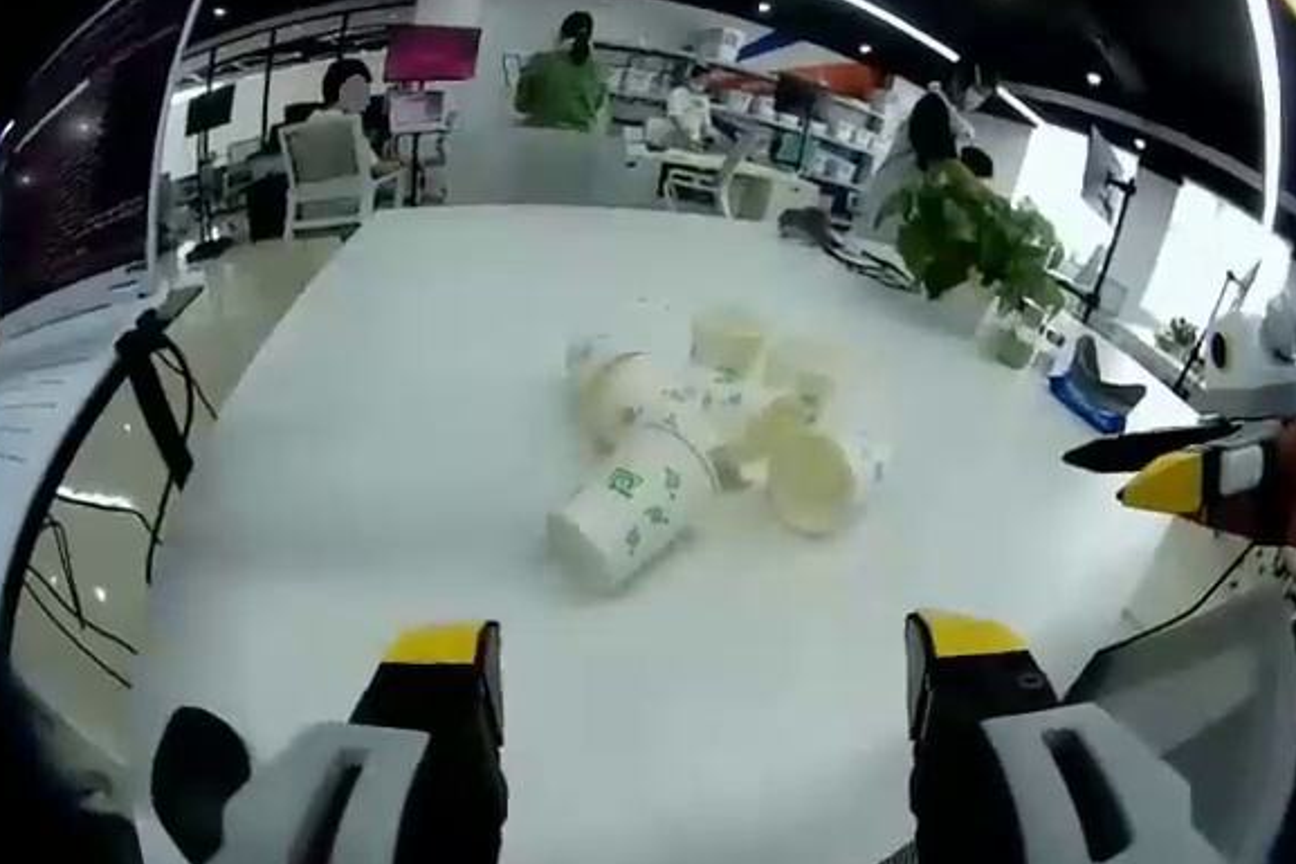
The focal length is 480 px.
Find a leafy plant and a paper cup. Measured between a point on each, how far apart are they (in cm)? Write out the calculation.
Leafy plant: pixel (964, 234), depth ≈ 67.0 cm
Paper cup: pixel (654, 488), depth ≈ 25.3 cm
Gap in the image plane ≈ 56.8 cm
Depth gap = 67.0 − 25.3 = 41.7 cm
Total distance = √(gap in the image plane² + depth gap²) = √(56.8² + 41.7²) = 70.5 cm
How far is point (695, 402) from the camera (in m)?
0.32
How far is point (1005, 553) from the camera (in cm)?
33.3
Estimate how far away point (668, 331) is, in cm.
54.5
